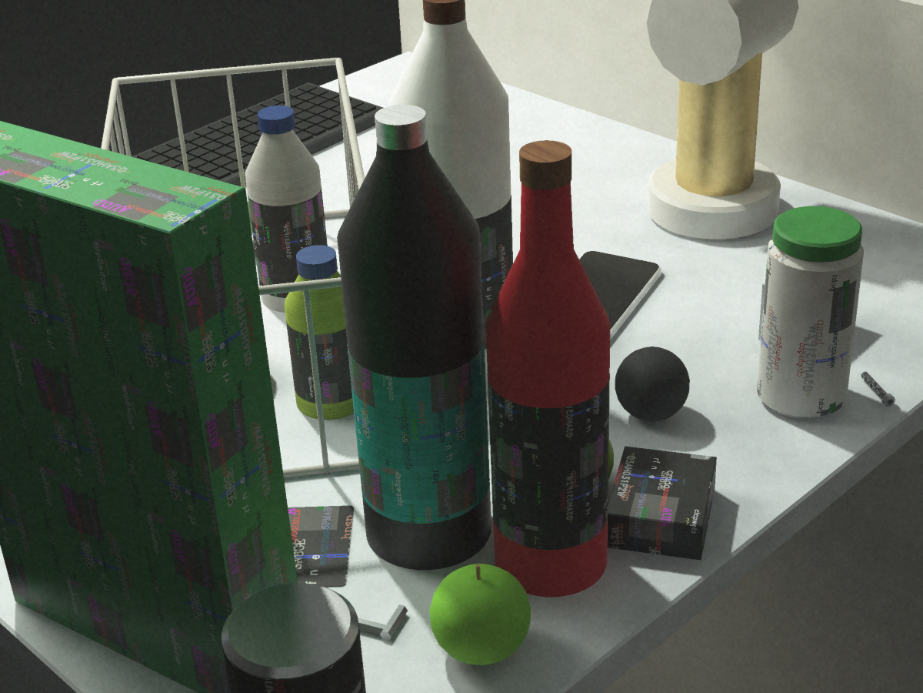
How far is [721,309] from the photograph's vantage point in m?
1.27

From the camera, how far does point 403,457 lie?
0.95m

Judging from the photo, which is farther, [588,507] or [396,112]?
[588,507]

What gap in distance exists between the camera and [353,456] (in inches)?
43.68

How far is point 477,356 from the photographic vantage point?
934 millimetres

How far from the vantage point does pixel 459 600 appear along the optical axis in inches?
35.05

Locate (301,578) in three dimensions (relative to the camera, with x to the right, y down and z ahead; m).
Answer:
(-0.108, 0.156, 0.993)

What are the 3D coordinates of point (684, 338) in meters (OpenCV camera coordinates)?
(0.185, -0.007, 1.230)

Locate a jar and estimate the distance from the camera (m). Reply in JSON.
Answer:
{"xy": [810, 311], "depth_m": 1.069}

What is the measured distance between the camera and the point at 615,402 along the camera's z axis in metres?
1.16

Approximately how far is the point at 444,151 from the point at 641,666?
1.12 m

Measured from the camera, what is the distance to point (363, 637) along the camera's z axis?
943 mm

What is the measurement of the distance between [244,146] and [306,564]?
0.67m

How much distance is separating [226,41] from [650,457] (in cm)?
377.6

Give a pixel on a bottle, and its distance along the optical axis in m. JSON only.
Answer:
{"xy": [416, 353], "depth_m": 0.904}

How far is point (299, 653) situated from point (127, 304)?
20.3 cm

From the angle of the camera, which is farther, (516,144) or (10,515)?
(516,144)

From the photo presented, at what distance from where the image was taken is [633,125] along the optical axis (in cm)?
159.8

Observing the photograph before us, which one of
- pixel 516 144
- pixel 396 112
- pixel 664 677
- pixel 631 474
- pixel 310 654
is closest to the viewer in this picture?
pixel 310 654
